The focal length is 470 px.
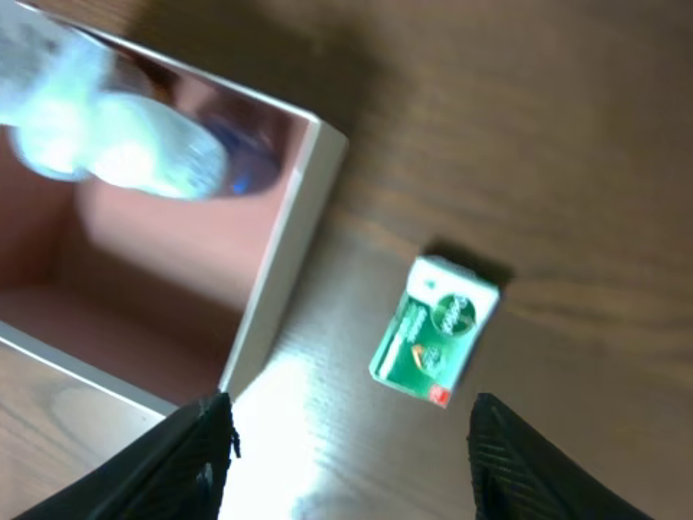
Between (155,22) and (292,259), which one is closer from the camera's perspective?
(292,259)

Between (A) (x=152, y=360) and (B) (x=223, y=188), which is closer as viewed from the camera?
(B) (x=223, y=188)

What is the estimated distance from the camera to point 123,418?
383mm

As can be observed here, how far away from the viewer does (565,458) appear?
2.63 inches

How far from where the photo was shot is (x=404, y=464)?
0.35m

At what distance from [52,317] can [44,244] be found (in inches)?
2.44

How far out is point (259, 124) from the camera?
0.33 meters

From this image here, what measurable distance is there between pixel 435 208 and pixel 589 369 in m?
0.15

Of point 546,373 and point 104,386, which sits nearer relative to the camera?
point 104,386

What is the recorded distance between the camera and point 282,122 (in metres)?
0.33

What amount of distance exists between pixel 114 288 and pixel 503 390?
0.993 ft

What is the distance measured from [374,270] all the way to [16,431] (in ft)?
1.13

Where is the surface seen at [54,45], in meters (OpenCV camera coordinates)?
(-0.147, -0.108, 0.233)

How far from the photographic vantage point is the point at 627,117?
292 millimetres

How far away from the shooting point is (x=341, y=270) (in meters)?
0.34

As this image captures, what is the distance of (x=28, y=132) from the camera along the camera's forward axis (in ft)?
0.79

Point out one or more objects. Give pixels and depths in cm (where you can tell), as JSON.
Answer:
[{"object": "container", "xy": [277, 275]}, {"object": "soap box", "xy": [433, 328], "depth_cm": 30.2}]

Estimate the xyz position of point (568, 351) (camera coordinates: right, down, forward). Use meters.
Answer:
(0.151, 0.062, 0.318)
